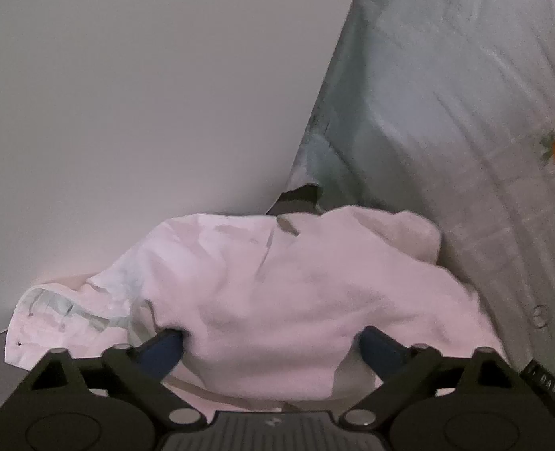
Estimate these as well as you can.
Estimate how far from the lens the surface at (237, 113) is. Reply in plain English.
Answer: Looks like 23.8 cm.
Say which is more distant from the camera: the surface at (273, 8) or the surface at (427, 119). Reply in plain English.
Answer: The surface at (427, 119) is further away.
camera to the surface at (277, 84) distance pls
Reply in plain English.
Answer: Close to 24.5 cm.
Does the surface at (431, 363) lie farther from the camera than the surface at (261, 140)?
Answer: No
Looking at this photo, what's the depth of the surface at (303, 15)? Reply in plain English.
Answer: It's roughly 21.0 cm from the lens.
